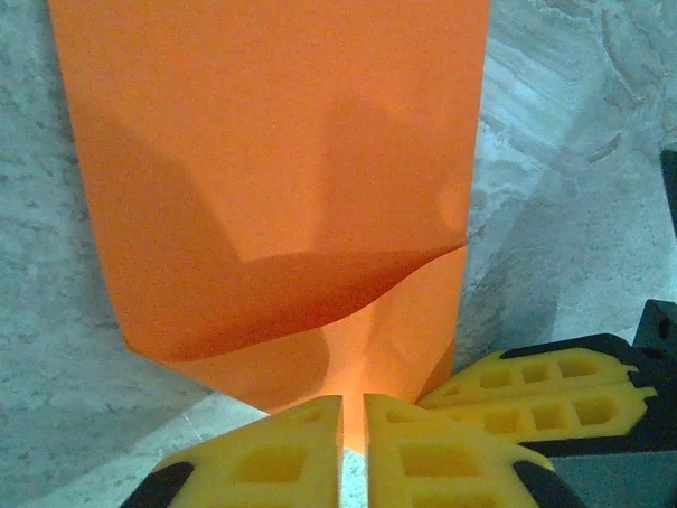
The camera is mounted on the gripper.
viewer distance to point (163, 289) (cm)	8
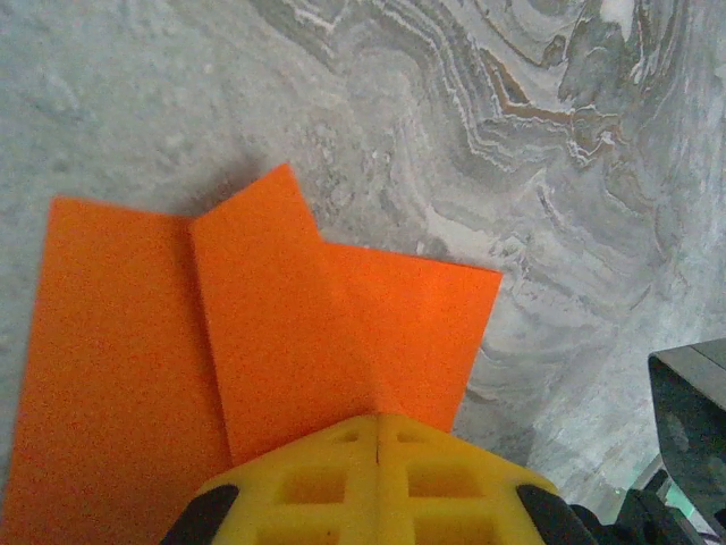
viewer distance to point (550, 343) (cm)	15
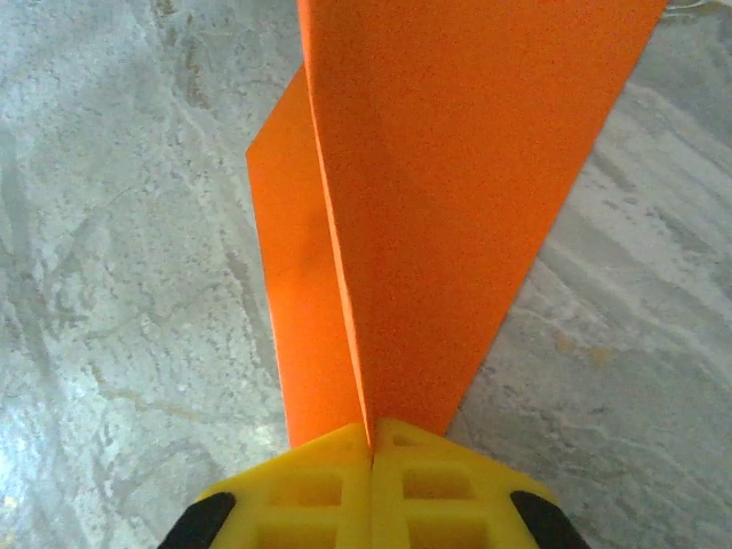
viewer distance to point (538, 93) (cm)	11
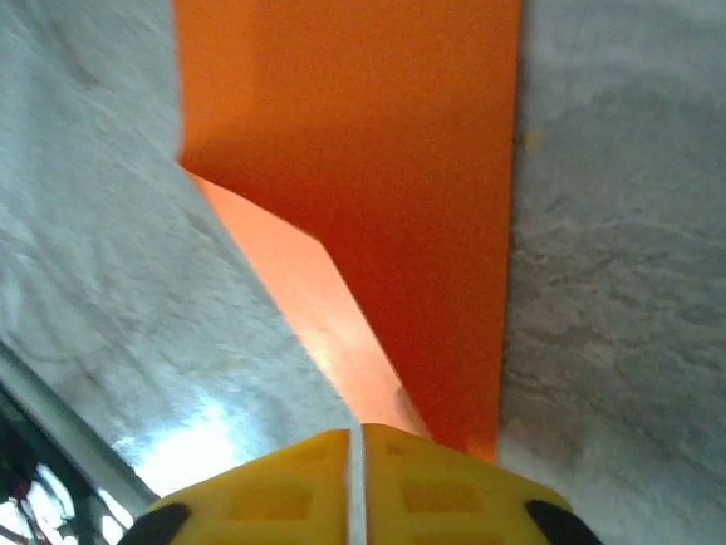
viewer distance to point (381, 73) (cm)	9
